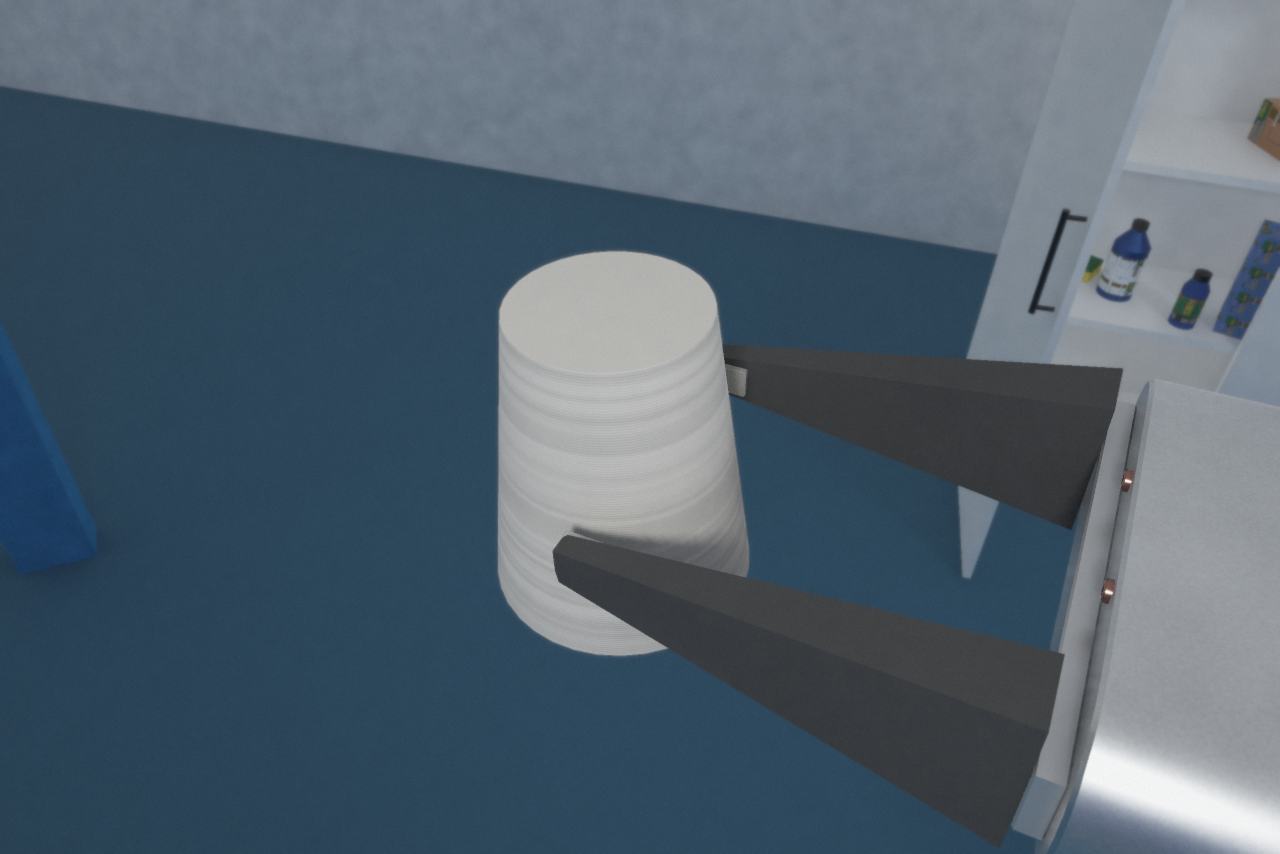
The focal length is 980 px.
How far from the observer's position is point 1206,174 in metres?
1.66

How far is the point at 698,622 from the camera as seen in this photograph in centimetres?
20.3

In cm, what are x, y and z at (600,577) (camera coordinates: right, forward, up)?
(-0.9, 21.4, -3.3)

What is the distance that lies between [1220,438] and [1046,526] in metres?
1.85

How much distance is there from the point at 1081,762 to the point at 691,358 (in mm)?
108

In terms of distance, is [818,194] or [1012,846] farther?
[818,194]

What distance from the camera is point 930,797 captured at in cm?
19.3

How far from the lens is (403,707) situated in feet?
5.15

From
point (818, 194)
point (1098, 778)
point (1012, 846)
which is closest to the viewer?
point (1098, 778)

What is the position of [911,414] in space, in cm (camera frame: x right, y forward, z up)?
(7.0, 25.3, 0.3)

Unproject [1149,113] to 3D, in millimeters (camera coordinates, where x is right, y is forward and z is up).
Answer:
(961, 1852, 591)

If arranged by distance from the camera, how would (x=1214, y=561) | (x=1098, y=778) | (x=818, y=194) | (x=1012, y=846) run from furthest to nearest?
(x=818, y=194) > (x=1012, y=846) > (x=1214, y=561) > (x=1098, y=778)

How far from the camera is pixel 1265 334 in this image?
5.862 feet

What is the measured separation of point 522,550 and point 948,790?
0.11 meters

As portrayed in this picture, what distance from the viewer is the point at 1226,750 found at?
0.16 meters

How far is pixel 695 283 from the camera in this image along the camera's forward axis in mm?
234

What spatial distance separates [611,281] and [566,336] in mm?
24

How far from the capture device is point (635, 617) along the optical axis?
216mm

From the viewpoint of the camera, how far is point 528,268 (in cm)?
260.5

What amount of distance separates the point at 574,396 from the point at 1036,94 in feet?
8.51

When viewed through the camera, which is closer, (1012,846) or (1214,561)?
(1214,561)

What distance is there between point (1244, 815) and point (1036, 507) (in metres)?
0.11

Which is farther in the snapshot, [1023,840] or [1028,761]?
[1023,840]
